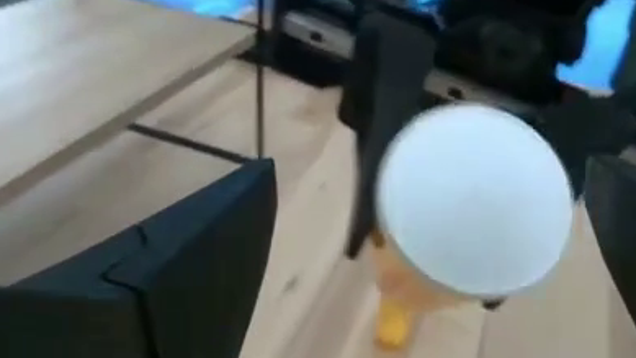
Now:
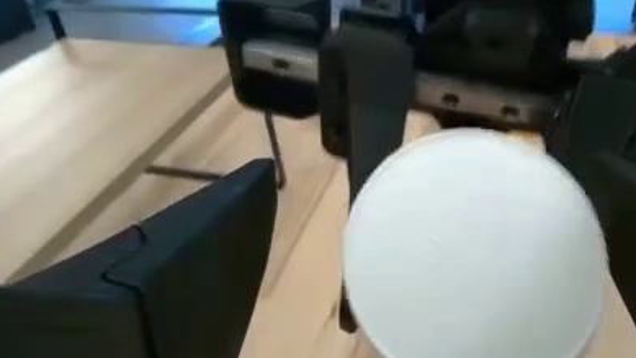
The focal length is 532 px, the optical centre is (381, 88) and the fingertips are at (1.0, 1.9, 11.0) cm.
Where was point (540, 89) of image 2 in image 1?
[527, 99]
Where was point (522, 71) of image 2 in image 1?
[519, 80]
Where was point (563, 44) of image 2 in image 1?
[553, 67]
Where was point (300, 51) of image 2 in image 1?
[334, 29]
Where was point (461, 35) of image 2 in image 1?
[477, 41]
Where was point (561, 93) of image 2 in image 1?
[545, 105]
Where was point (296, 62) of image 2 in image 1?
[330, 38]
